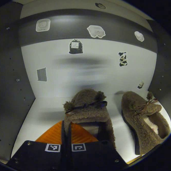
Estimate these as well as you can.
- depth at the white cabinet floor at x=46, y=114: 19.5 centimeters
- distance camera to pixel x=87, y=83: 25.3 centimeters
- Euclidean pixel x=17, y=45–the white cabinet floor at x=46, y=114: 23.6 centimeters
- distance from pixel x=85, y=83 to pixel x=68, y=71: 6.6 centimeters
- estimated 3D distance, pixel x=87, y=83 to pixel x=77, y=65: 7.3 centimeters
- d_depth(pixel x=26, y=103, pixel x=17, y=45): 5.2 centimeters
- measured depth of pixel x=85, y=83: 25.1 centimeters
